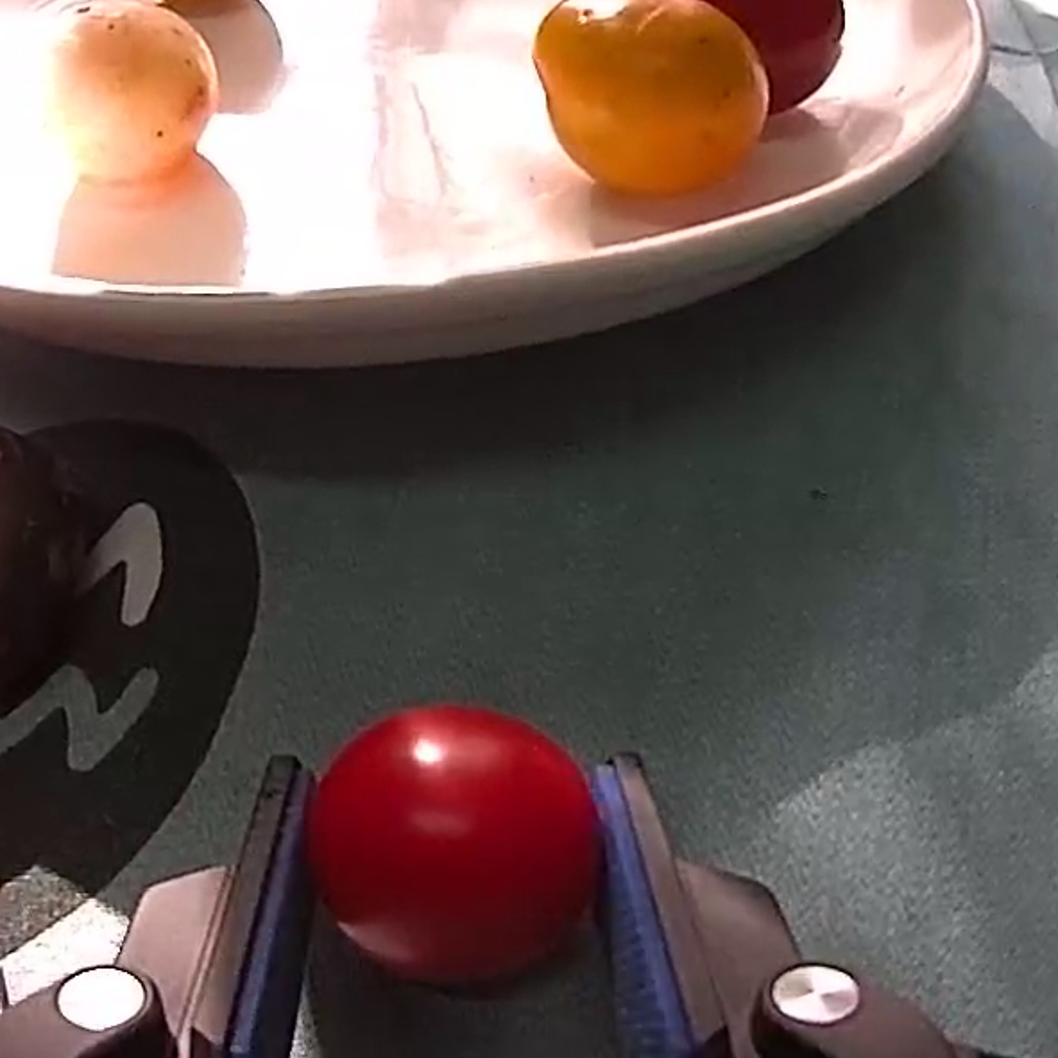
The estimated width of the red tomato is 3.0cm.
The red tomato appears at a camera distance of 10.4cm.
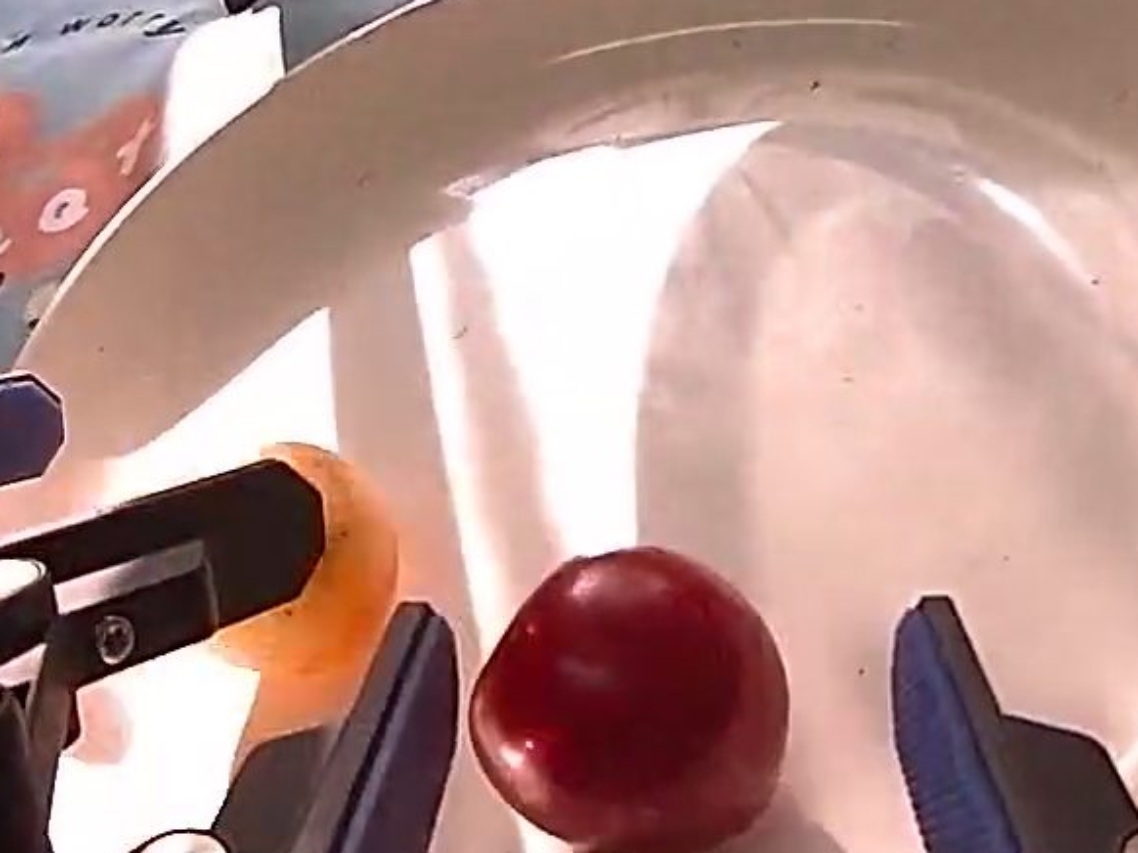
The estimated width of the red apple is 3.8cm.
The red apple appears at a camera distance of 13.1cm.
